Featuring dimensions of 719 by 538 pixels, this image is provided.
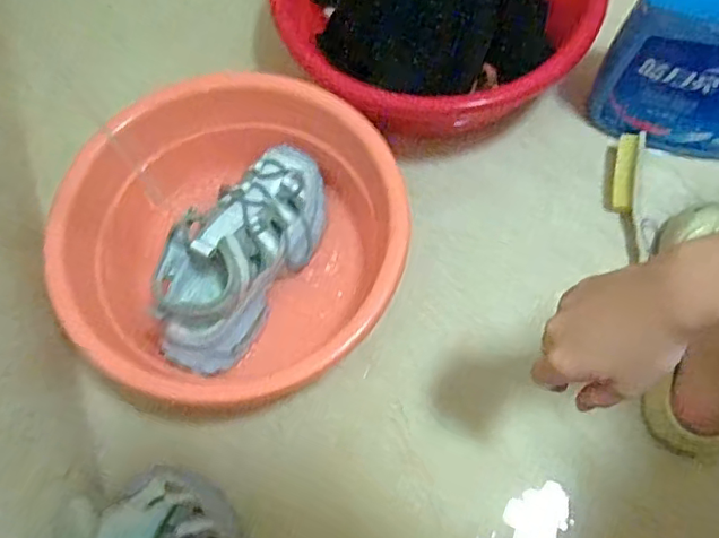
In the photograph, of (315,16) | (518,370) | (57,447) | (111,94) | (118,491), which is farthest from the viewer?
(111,94)

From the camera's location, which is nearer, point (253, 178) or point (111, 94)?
point (253, 178)

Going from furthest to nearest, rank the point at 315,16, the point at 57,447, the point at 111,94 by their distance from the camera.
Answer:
1. the point at 111,94
2. the point at 315,16
3. the point at 57,447

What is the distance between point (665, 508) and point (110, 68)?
32.66 inches

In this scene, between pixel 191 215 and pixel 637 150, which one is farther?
pixel 637 150

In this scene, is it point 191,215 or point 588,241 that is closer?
point 191,215

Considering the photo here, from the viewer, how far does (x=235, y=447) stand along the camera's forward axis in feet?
2.198

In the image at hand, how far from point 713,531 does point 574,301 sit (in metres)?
0.340

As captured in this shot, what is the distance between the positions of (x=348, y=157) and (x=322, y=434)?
0.946 feet

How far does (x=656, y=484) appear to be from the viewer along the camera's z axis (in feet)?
2.083

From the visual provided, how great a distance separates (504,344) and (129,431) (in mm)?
395

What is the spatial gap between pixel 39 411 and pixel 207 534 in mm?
180

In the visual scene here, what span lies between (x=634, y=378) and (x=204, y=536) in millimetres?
385

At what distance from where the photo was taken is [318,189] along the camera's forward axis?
2.328 feet

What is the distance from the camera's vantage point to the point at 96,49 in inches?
33.72

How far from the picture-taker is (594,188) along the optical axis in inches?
29.12

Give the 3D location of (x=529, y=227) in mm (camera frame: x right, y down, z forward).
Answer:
(190, -46, 732)

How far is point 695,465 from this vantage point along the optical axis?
627mm

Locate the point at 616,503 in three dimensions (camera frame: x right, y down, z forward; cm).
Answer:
(25.0, 22.8, 63.9)

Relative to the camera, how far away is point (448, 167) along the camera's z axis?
0.763 m

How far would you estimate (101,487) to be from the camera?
60.3 centimetres

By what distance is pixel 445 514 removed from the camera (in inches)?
25.84

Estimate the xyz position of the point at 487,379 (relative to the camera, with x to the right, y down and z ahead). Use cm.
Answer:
(13.6, 11.7, 69.5)
